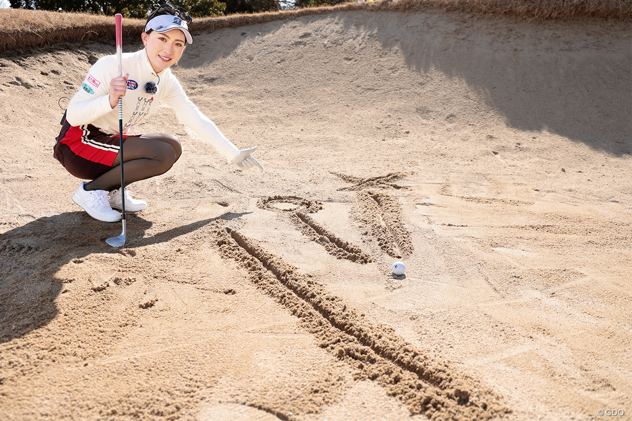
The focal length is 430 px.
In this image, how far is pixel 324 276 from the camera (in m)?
2.74

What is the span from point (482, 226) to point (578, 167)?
2.48m

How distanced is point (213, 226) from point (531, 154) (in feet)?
13.6

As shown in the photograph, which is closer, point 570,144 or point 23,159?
point 23,159

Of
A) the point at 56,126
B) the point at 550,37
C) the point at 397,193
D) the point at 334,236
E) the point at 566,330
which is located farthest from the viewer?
the point at 550,37

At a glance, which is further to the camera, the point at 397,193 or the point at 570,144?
the point at 570,144

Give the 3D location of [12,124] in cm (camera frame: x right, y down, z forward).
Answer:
(-353, -100, 506)

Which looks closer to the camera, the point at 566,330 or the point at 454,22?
the point at 566,330

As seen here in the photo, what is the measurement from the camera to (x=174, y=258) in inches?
113

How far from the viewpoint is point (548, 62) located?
7172 millimetres

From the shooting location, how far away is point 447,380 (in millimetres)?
1874

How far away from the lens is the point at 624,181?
469 centimetres

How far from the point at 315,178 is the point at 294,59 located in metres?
4.25

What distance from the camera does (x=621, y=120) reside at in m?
6.22

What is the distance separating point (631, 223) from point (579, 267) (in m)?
1.19

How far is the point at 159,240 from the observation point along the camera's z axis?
10.2 ft

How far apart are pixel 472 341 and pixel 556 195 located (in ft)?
9.13

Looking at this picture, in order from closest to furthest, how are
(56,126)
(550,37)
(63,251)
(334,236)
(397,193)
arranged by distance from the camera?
(63,251) → (334,236) → (397,193) → (56,126) → (550,37)

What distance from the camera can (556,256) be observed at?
10.0ft

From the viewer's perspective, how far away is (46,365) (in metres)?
1.89

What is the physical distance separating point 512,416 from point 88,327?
1.96 meters

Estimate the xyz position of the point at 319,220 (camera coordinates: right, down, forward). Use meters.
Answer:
(0.03, 0.08, 3.55)

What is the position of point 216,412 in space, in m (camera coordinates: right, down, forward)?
(-0.39, 0.79, 1.71)
